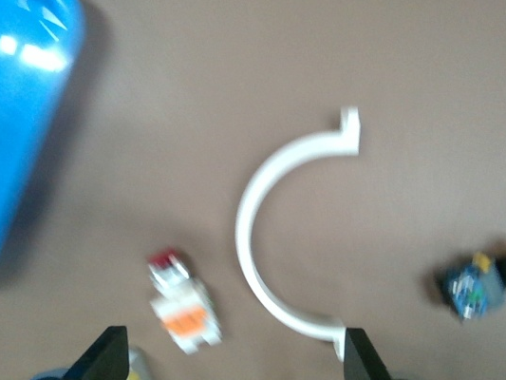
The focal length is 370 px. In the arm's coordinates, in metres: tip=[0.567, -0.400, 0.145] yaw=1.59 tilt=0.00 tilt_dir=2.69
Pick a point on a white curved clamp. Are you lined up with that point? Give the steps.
White curved clamp: pixel (318, 145)
Spot straight below the gripper: (245, 276)
Gap right in the image ≈ 0.057 m
Gap up in the image ≈ 0.100 m
Image right, in the arm's axes = (cos(yaw), sin(yaw)) = (cos(1.59), sin(1.59)) = (-0.019, 1.000)
Image up, in the arm's axes = (-sin(yaw), cos(yaw)) = (-1.000, -0.019)
Move = gap right * image right + gap up * image up = 0.057 * (-0.019, 1.000) + 0.100 * (-1.000, -0.019) = (-0.101, 0.055) m
Target = tip + move = (0.567, -0.400) + (-0.101, 0.055) = (0.466, -0.345) m
Length of the move = sqrt((-0.101)^2 + 0.055^2) = 0.115 m
Lined up (within 0.02 m)? 0.115 >= 0.02, so no
